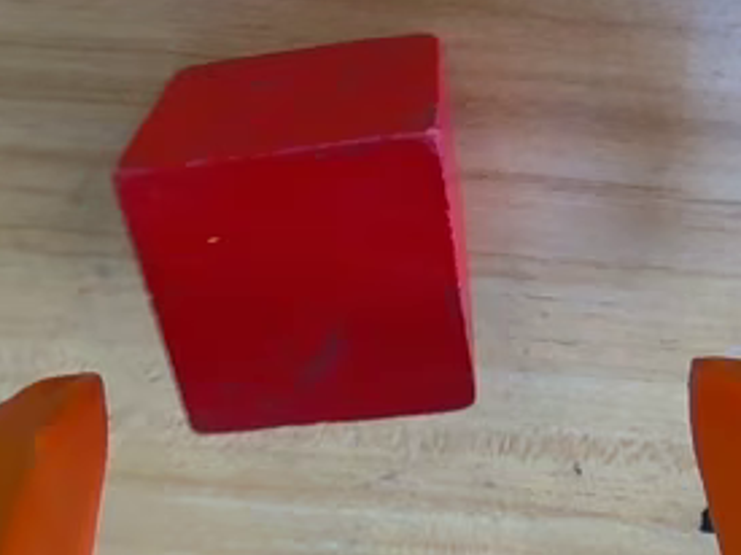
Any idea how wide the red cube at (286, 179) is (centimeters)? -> 3.9cm
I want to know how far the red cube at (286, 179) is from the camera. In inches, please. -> 4.9in
